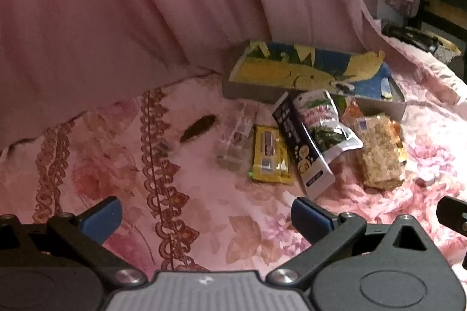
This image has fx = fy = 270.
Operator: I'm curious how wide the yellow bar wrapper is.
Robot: 5.2 centimetres.
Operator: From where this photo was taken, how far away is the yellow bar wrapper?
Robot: 34.7 centimetres.
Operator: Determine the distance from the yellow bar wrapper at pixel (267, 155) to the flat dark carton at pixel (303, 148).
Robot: 4.9 centimetres.
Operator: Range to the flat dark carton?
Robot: 33.2 centimetres.
